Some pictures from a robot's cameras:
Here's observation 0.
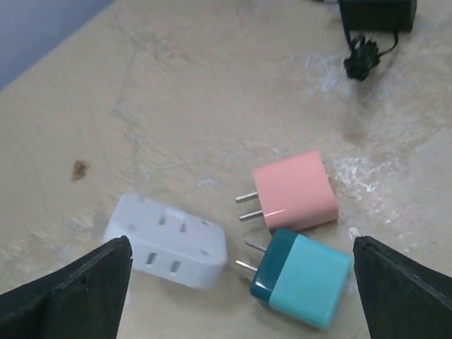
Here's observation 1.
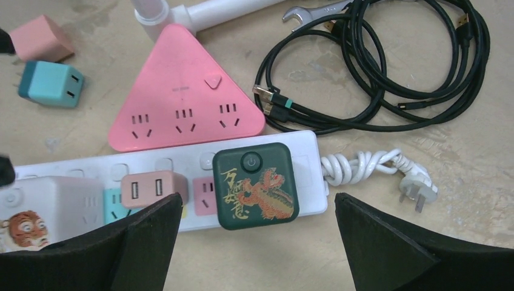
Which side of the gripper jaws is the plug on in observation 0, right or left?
Right

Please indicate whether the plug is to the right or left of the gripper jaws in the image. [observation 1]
Left

